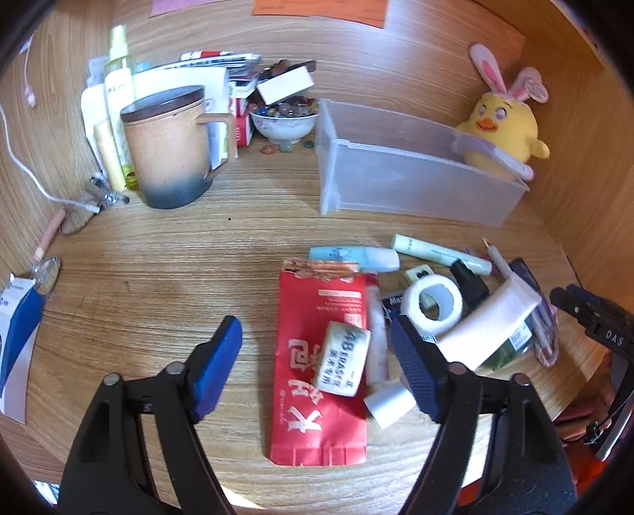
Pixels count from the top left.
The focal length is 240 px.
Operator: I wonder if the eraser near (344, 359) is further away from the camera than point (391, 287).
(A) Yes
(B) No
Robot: B
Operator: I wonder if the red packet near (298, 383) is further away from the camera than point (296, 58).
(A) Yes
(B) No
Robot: B
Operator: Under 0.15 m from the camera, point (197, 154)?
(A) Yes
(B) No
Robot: B
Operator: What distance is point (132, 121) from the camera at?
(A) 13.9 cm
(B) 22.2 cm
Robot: A
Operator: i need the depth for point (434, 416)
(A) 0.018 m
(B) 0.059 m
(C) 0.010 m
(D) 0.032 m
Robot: B
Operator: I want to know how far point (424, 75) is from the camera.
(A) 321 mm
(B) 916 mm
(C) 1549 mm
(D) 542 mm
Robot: A
